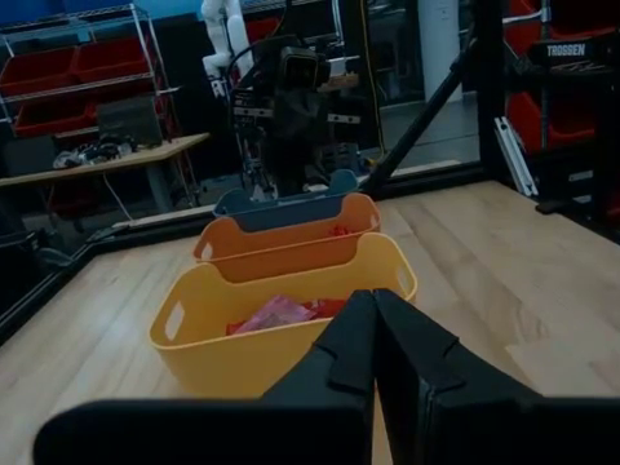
Q: Check whether the spot at x=195, y=351 lies at a greater depth than the spot at x=279, y=102. (yes/no)
A: No
Q: Estimate the distance from the camera to the spot at x=144, y=175. Report lengths in mm. No need to be exact.
A: 2954 millimeters
Q: Looking at this photo, would you say the spot at x=96, y=218 is nearer to the camera than the spot at x=177, y=326? (yes/no)
A: No
Q: Please tell me whether the spot at x=474, y=269 or the spot at x=119, y=212 is farther from the camera.
A: The spot at x=119, y=212
Q: The spot at x=195, y=351 from the spot at x=474, y=269, distance? Report lengths in mm. No need to be exact.
A: 318 millimeters
Q: The spot at x=177, y=326 from the spot at x=96, y=218, distance? Report lengths in mm. No need to be exact.
A: 3627 millimeters
